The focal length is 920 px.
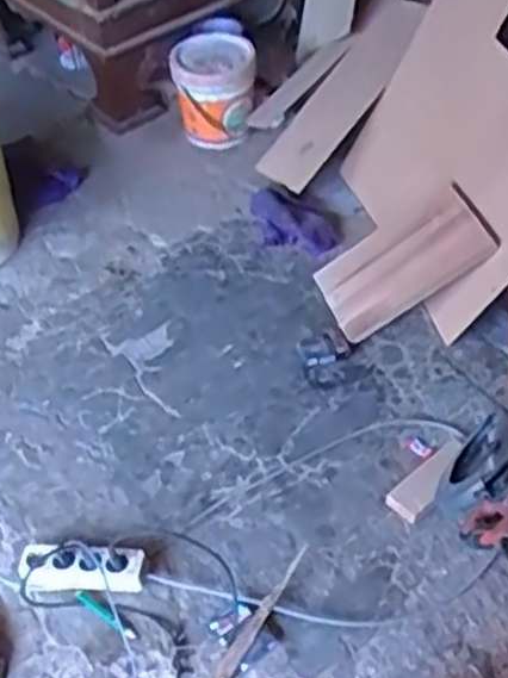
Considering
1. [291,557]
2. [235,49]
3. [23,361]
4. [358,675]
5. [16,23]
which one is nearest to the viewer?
[358,675]

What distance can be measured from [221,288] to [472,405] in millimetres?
599

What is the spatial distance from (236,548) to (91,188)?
3.243 ft

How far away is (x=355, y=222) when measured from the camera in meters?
2.01

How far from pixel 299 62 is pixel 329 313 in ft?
2.67

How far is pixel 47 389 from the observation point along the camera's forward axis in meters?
1.73

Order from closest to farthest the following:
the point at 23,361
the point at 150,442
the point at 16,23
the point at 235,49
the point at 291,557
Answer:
the point at 291,557, the point at 150,442, the point at 23,361, the point at 235,49, the point at 16,23

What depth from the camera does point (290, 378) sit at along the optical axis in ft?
5.72

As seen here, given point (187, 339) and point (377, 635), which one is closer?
point (377, 635)

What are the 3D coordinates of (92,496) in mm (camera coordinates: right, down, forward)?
(-281, 273, 1574)

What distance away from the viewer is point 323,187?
207.4 cm

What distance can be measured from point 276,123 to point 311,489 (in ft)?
3.34

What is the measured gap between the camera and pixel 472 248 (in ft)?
5.77

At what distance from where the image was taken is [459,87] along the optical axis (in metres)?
1.94

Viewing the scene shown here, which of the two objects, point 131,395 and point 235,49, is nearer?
point 131,395

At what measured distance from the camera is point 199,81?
220.0 cm

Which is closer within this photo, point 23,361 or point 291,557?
point 291,557

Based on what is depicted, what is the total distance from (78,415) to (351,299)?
0.58 meters

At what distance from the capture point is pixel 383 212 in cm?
199.5

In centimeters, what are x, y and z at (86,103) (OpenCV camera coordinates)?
(-44.8, -62.6, 255.5)

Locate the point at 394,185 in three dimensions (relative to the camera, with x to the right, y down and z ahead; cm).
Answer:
(29.8, -32.3, 199.0)

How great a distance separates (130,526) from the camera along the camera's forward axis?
151.2 cm

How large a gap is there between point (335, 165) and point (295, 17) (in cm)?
67.9
